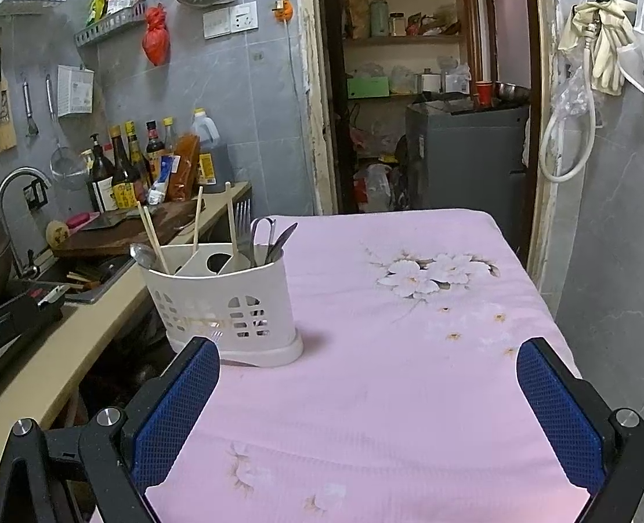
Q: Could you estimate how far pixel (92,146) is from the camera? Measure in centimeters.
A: It's 95.7 centimeters away.
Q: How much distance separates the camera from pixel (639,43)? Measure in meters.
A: Around 0.396 meters.
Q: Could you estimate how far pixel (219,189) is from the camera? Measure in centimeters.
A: About 100.0 centimeters from the camera.
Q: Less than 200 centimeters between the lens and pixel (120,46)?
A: Yes.
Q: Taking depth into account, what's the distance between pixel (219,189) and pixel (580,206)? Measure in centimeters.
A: Somewhere around 113.5 centimeters.
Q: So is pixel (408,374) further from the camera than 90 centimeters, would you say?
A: No.
